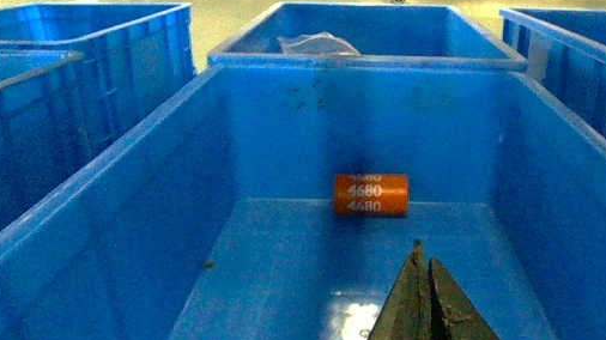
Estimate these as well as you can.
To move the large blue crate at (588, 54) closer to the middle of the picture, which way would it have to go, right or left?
Left.
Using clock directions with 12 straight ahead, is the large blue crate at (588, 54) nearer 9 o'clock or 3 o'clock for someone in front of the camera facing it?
9 o'clock.
